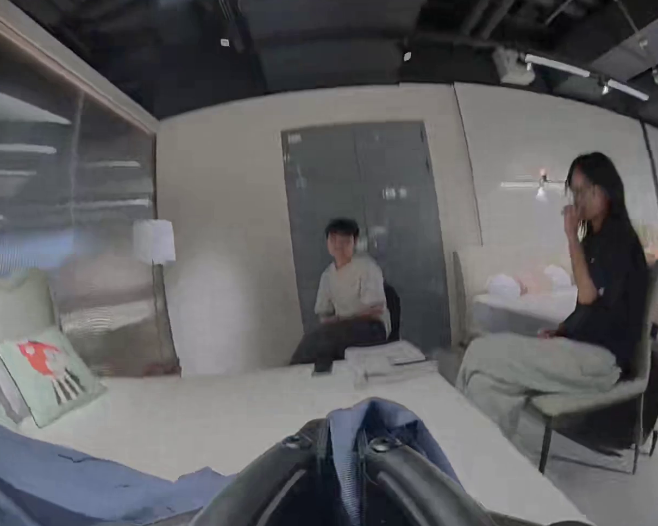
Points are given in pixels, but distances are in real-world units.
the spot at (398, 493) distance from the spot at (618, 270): 112.1 cm
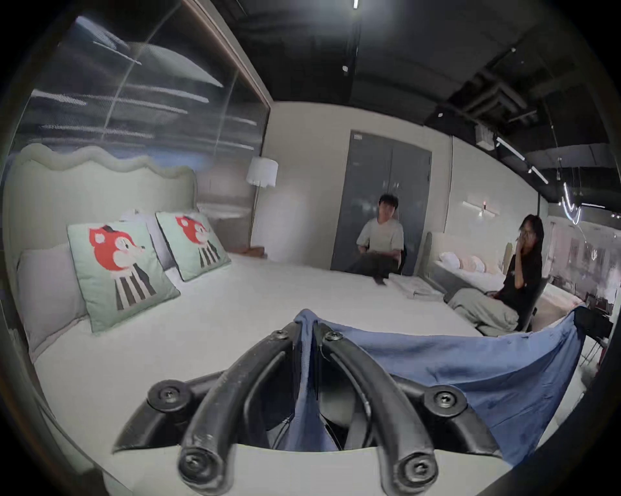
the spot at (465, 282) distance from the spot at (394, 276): 125.3 cm
